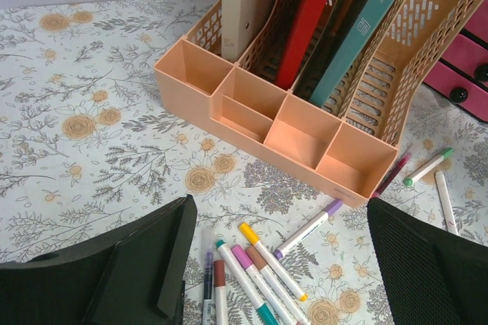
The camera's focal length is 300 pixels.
Compute the distance along the gripper's forward axis from the finger tips to the purple-capped marker at x=308, y=228. Use cm. A rough figure will do.
Answer: 11
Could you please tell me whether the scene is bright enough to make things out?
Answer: Yes, the scene is lit well enough to see the objects clearly.
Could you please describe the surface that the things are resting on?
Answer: They are on a pale surface with a floral pattern of grey leaves and yellowish-orange flowers.
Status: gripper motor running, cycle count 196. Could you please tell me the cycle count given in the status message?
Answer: 196 cycles
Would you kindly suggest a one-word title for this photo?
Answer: Stationery
